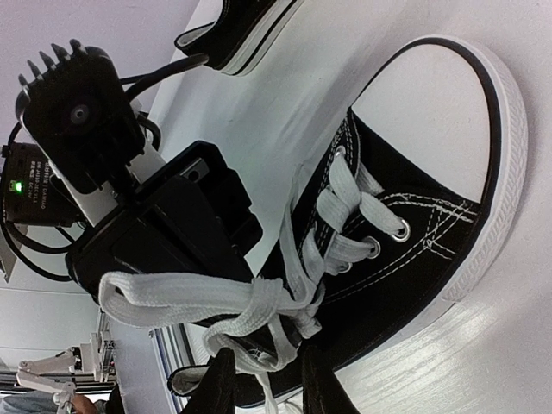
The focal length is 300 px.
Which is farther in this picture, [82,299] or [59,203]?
[82,299]

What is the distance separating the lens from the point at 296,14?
0.716 ft

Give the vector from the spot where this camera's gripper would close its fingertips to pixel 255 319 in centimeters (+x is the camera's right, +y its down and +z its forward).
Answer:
(-0.7, -1.4, 0.0)

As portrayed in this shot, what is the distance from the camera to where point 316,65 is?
7.67 inches

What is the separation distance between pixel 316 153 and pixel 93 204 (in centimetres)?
13.4

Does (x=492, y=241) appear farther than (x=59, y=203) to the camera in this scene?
No

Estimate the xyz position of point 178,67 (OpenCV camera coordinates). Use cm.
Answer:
(-3.7, -5.6, 10.8)

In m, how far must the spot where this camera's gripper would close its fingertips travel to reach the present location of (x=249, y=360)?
0.018

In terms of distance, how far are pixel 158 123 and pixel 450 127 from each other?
0.524 m

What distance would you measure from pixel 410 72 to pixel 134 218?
128mm

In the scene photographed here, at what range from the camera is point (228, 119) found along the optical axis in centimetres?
28.7

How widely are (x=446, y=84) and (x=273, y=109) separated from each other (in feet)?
0.523

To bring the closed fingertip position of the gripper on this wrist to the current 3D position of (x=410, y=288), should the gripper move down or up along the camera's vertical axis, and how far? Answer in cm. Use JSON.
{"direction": "up", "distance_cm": 2.1}

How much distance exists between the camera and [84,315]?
1508mm

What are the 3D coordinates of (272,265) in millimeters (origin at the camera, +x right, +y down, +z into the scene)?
(2, 30, 153)

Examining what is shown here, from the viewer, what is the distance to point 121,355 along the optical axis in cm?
60.5

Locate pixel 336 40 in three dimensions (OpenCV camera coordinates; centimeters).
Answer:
(4.6, -11.4, 18.0)

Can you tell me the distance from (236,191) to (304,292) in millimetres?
76

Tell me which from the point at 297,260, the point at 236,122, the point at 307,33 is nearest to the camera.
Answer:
the point at 297,260

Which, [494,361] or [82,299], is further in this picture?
[82,299]

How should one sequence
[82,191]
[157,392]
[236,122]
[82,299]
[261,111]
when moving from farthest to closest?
[82,299], [157,392], [236,122], [261,111], [82,191]

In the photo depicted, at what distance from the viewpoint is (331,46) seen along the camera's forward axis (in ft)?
0.600

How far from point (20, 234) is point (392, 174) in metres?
0.220

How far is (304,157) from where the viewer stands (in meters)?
0.195

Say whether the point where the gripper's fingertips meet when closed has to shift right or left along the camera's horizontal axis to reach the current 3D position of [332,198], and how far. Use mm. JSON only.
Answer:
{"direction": "right", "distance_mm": 22}

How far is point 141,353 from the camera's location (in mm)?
447

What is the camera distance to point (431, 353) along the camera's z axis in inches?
4.41
